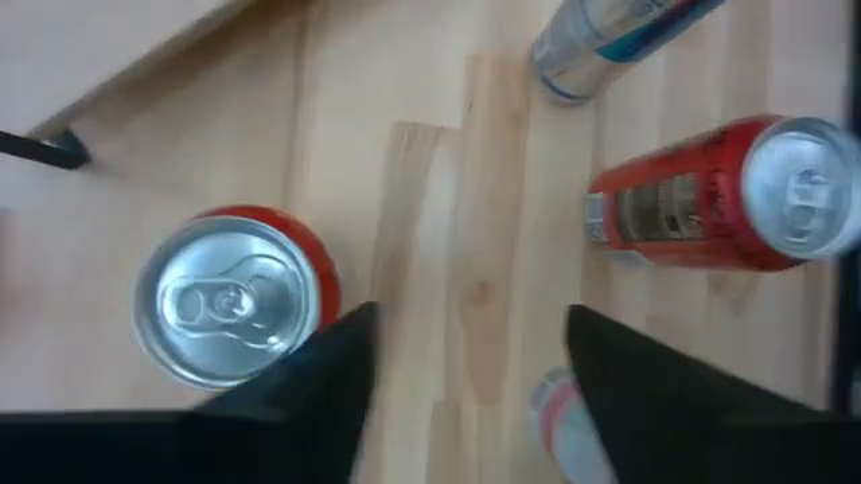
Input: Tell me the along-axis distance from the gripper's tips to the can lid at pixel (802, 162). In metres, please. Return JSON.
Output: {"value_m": 0.068}
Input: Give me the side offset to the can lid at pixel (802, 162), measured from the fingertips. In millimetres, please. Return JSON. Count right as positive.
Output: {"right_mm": 129}
